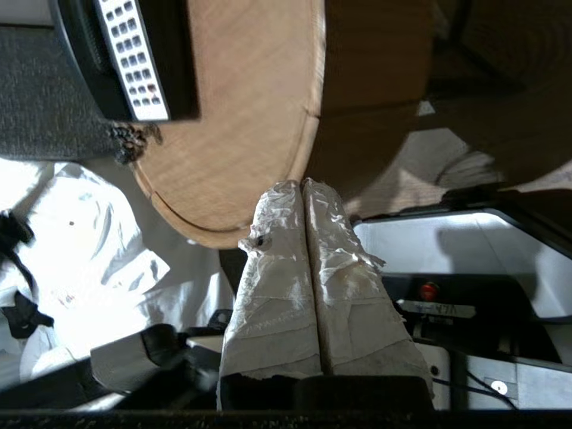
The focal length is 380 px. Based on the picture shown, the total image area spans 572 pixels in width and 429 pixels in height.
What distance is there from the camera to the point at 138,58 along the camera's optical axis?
0.363 m

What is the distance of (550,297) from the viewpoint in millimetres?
518

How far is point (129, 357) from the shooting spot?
23.95 inches

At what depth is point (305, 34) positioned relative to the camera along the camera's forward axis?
0.871ft

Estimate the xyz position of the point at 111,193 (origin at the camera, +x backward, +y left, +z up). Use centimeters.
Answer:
(-77.4, 36.4, 4.4)

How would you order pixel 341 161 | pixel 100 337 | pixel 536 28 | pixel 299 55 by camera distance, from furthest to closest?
pixel 100 337, pixel 536 28, pixel 341 161, pixel 299 55

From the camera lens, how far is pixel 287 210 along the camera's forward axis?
0.106 metres

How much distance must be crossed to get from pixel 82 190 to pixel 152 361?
1.241ft

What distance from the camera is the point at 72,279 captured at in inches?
31.57

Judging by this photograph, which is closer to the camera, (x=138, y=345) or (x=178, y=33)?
(x=178, y=33)

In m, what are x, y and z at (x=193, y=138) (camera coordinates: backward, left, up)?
(-0.409, 0.100, 0.082)

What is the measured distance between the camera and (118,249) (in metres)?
0.779

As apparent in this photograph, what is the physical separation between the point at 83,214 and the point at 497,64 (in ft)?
2.826

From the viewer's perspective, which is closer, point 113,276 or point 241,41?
point 241,41

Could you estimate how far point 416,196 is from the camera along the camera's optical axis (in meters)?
0.909

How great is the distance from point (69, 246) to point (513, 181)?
90.8cm

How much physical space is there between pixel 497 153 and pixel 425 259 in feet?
0.987

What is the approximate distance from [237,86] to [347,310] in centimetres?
29.4

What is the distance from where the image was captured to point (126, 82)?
404 millimetres

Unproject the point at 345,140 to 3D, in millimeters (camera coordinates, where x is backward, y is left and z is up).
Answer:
(-320, -48, 61)

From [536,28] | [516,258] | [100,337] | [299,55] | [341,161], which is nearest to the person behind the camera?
[299,55]

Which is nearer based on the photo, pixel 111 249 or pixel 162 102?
pixel 162 102

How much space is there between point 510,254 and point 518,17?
437 mm
